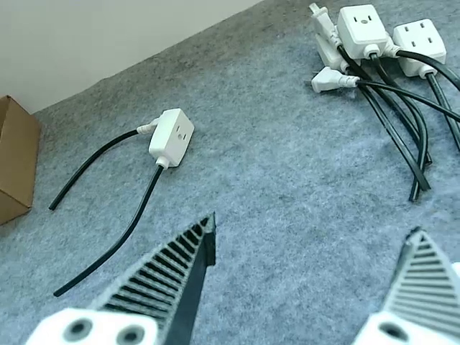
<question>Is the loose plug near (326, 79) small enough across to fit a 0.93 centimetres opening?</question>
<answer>No</answer>
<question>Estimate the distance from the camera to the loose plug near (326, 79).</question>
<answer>31.8 centimetres</answer>
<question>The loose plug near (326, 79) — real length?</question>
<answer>4.0 centimetres</answer>
